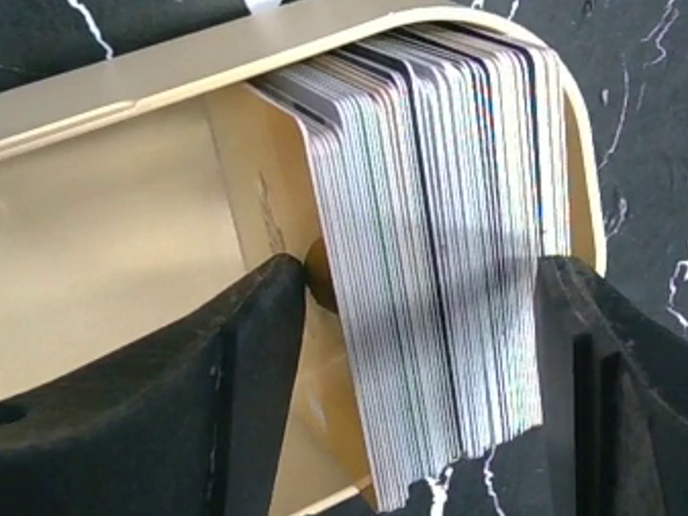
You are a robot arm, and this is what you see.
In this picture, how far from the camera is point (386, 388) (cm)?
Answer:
about 15.4 cm
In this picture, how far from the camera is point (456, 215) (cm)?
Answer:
about 14.2 cm
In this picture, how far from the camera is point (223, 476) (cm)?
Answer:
about 9.6 cm
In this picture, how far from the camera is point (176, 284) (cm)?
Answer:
about 19.8 cm
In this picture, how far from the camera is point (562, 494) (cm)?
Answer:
about 11.6 cm
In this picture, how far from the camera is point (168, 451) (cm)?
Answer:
about 8.0 cm
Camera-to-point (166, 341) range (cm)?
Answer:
about 10.7 cm
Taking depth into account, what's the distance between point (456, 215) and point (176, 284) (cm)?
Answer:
about 8.2 cm
